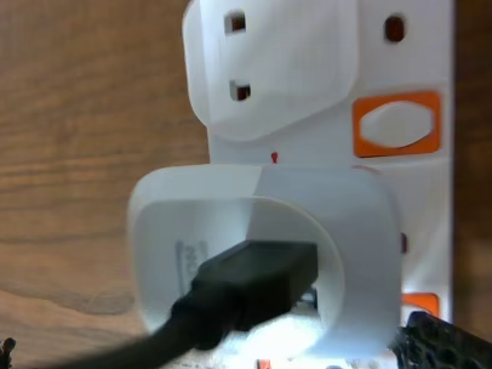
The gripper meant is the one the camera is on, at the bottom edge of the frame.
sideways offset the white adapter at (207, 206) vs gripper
0.5 cm to the right
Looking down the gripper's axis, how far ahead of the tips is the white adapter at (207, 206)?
1.4 cm
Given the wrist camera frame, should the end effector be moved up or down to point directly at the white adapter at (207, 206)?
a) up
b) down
a)
